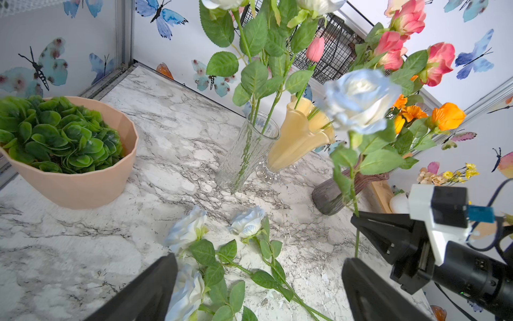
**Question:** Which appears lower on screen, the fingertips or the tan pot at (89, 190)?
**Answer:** the fingertips

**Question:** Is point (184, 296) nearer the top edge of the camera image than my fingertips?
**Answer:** nope

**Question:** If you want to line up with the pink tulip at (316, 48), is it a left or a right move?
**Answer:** right

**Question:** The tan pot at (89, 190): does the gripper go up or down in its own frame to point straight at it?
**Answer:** down

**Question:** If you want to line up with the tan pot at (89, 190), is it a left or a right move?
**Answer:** left

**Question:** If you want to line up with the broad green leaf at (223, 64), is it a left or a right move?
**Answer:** left

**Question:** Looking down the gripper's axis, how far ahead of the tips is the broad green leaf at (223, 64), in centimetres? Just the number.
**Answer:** 23.6

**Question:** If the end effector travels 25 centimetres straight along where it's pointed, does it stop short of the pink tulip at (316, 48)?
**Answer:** yep

